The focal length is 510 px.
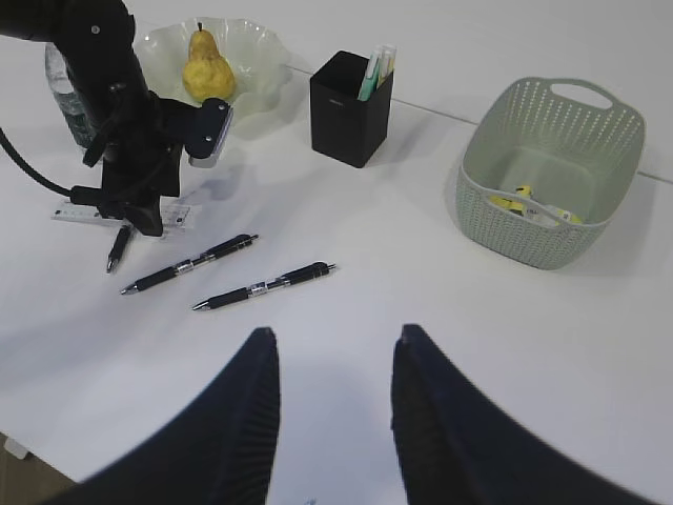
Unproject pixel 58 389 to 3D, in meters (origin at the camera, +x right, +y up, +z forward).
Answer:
(-0.248, -0.140, 0.461)

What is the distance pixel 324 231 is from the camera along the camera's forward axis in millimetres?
573

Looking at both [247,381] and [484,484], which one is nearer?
[484,484]

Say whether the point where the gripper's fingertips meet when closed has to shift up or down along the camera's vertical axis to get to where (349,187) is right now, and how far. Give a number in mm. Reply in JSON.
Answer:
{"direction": "up", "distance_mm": 78}

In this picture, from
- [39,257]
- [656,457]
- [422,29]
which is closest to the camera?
[656,457]

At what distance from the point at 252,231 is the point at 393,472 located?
285mm

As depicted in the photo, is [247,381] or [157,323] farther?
[157,323]

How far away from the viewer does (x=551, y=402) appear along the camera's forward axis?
451 mm

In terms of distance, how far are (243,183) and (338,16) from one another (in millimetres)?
406

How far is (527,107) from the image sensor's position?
61.6 cm

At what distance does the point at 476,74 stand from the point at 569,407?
49.3cm

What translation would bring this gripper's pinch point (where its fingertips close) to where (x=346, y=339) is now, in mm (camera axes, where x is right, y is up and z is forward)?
(9, -76, 368)

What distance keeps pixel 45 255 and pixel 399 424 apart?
54.8 cm

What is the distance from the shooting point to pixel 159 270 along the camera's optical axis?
1.743ft

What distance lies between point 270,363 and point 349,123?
51.3 centimetres

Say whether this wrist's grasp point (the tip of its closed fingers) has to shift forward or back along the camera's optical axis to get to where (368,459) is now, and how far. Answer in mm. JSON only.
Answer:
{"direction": "forward", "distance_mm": 300}

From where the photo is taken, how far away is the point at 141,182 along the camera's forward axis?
0.452m

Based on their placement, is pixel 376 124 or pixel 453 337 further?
pixel 376 124

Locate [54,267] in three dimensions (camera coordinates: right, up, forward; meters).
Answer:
(-0.297, -0.037, 0.543)

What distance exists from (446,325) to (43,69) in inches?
27.16

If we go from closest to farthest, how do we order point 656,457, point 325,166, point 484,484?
point 484,484 → point 656,457 → point 325,166

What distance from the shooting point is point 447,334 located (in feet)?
1.620

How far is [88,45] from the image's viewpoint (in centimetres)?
37.4

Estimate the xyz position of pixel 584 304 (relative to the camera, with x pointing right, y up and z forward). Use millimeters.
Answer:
(243, -72, 514)

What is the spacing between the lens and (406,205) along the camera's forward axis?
0.599m

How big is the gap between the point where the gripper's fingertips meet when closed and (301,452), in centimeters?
34.2

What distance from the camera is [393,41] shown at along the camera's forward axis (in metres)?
0.819
